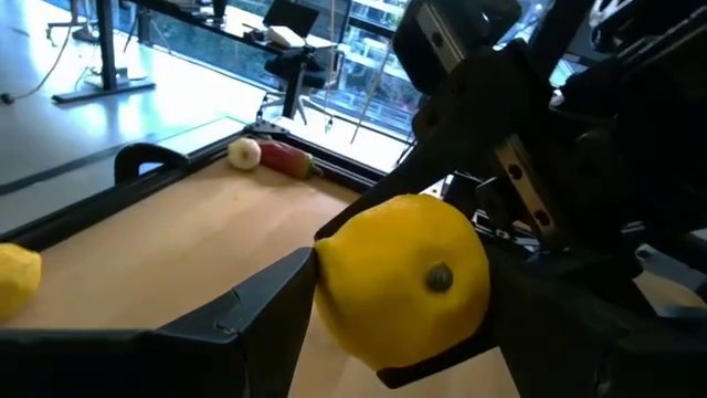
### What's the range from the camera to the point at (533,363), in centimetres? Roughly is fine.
7

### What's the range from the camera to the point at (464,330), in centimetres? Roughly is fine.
9

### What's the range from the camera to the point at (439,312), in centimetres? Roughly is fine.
9

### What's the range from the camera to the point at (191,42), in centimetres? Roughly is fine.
343

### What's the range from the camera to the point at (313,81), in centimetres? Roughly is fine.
254

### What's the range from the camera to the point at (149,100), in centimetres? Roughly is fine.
264

